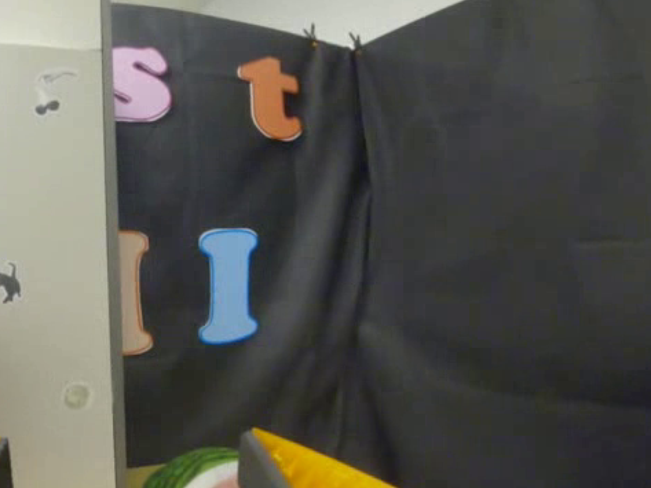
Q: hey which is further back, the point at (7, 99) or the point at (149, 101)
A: The point at (149, 101).
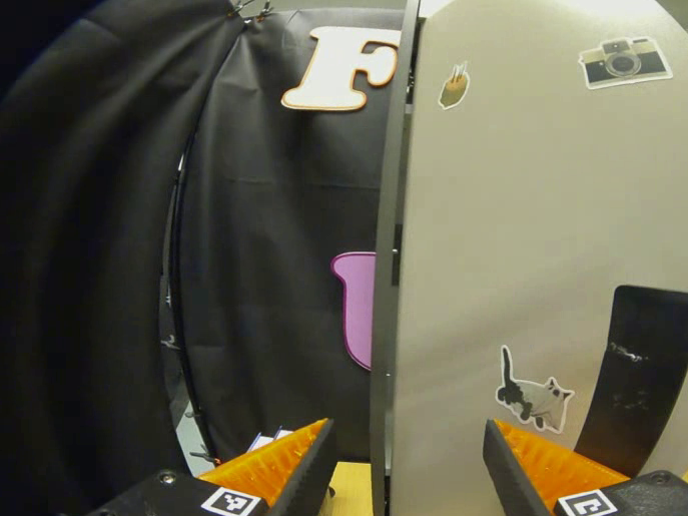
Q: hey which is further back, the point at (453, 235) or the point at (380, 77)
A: The point at (380, 77).
